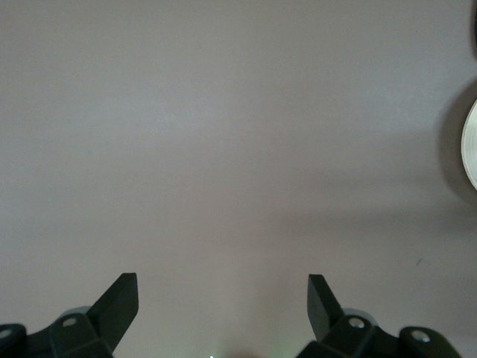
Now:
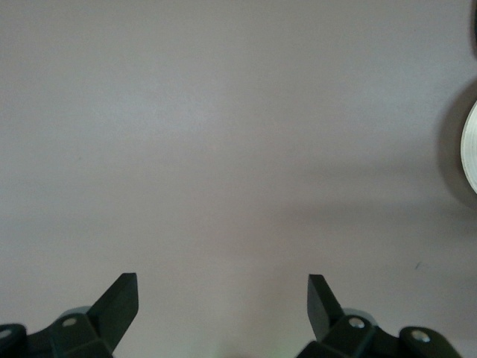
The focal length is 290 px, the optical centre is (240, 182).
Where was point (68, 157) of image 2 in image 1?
[78, 150]
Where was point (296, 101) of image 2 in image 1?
[300, 99]
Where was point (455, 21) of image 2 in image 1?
[456, 22]
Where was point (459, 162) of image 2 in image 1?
[459, 158]
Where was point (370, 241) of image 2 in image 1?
[372, 236]
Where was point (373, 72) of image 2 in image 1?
[375, 71]
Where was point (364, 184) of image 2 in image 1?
[366, 180]
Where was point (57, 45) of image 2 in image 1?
[70, 42]
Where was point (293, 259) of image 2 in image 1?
[296, 253]
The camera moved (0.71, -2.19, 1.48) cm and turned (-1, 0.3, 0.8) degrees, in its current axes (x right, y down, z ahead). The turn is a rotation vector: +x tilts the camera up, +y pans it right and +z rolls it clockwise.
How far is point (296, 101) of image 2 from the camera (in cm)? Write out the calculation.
Same point in image 1: (300, 99)
Lens distortion: small
With the camera's turn undone = (300, 99) rotated by (1, -0.3, -0.8) degrees = (298, 93)
Parallax in y = 93 − 101 = -8 px, too small to triangulate
Estimated depth ≈ 57.0 cm
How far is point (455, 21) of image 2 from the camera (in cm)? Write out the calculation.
Same point in image 1: (456, 22)
Lens distortion: small
With the camera's turn undone = (456, 22) rotated by (1, -0.3, -0.8) degrees = (453, 13)
Parallax in y = 13 − 21 = -8 px, too small to triangulate
Estimated depth ≈ 53.1 cm
